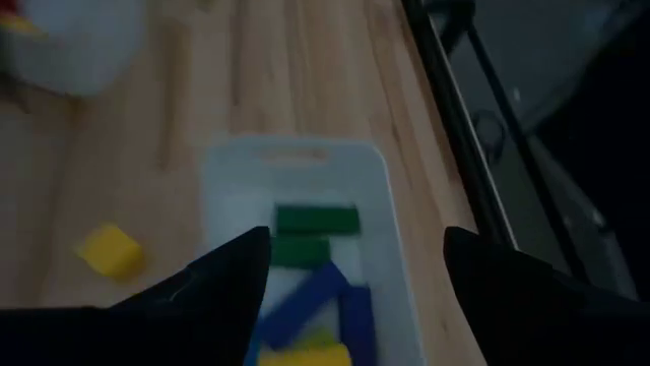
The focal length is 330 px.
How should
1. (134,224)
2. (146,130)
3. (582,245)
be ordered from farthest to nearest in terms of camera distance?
1. (582,245)
2. (146,130)
3. (134,224)

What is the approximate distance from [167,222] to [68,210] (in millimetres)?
79

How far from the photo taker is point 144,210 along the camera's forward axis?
28.5 centimetres

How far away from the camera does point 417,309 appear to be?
0.292m

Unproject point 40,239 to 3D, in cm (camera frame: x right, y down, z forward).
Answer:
(-22.9, 4.4, 25.9)

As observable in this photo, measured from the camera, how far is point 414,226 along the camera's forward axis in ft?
1.079

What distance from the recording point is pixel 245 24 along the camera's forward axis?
0.409 meters

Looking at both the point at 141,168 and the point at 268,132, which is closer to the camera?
the point at 141,168

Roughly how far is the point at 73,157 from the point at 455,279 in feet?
1.100

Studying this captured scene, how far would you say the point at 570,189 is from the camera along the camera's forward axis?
144.2 centimetres

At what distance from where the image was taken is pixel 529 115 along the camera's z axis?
1.574 meters

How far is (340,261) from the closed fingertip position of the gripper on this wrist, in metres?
0.190

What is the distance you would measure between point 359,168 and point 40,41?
10.60 inches

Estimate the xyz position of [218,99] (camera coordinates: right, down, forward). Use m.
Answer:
(-0.117, -0.091, 0.352)

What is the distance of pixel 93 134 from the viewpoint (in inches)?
12.09

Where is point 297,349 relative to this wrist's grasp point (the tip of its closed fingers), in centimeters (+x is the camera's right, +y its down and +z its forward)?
(-3.4, 10.3, 13.4)

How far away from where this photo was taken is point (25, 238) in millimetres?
258

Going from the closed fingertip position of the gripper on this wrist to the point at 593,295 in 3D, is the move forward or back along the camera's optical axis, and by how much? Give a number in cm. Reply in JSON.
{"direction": "back", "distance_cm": 4.5}

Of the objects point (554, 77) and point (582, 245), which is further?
point (554, 77)

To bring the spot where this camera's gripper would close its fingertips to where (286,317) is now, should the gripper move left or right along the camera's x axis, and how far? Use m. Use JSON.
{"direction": "left", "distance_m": 0.041}

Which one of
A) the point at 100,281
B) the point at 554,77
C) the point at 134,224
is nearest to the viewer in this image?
the point at 100,281

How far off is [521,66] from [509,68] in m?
0.090

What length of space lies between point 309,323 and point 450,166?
23.2cm

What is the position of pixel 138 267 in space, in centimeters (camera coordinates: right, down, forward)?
(-15.1, 6.7, 26.2)

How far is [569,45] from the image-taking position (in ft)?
6.714

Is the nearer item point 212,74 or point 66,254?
point 66,254

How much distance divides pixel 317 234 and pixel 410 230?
0.097 m
